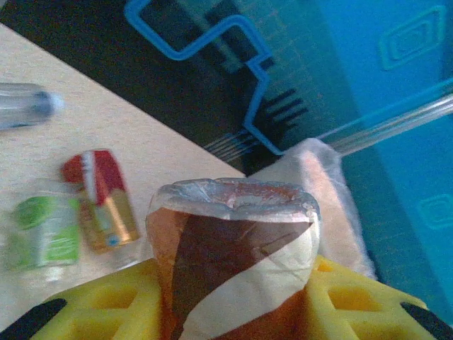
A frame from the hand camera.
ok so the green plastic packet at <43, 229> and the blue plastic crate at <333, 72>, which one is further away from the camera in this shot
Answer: blue plastic crate
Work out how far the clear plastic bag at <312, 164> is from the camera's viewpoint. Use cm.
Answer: 46.0
